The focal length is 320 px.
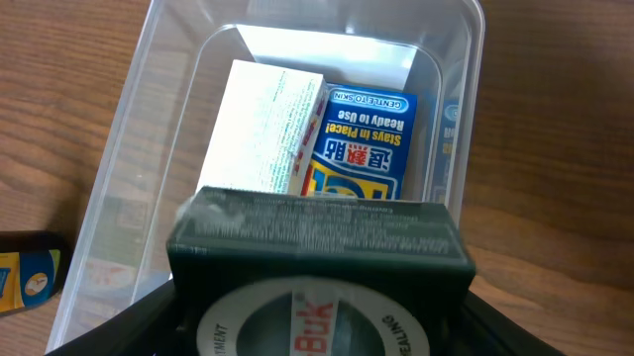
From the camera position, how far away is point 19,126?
0.821 feet

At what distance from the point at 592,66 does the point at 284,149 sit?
0.201 meters

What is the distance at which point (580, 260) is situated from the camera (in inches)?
7.26

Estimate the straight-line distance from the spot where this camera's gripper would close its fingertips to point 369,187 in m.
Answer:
0.091

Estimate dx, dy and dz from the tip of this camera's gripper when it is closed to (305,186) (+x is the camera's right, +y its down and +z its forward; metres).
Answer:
(-0.004, -0.029, 0.084)

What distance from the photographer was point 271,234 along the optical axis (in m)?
0.066

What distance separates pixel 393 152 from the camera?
17.6 centimetres

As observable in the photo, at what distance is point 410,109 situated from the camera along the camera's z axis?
0.584 feet

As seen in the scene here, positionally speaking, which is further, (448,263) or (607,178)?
(607,178)

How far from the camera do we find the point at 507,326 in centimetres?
6.3

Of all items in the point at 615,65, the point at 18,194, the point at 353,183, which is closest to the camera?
the point at 353,183

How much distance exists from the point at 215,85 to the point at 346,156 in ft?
0.359

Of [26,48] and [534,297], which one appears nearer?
[534,297]

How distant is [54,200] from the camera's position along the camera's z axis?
237 mm

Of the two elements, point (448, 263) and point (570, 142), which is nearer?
point (448, 263)

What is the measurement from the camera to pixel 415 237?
67 millimetres

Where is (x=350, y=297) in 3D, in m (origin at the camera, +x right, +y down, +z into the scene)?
(0.007, 0.025, 0.066)

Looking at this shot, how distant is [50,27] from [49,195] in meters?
0.139

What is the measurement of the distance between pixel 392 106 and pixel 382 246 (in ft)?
0.427

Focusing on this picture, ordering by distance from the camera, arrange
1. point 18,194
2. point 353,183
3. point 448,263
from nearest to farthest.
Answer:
point 448,263, point 353,183, point 18,194

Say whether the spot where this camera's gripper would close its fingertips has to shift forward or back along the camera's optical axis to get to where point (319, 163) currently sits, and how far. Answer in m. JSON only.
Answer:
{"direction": "forward", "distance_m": 0.085}

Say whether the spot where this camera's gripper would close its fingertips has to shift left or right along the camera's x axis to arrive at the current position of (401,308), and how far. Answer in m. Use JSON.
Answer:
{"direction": "right", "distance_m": 0.019}

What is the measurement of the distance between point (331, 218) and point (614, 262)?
0.205 metres

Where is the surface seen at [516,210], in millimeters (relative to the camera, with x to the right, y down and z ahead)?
(123, 20, 193)

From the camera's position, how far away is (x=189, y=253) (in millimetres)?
63

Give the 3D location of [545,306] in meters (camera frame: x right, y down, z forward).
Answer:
(0.133, 0.075, 0.183)

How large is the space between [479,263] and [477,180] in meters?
0.050
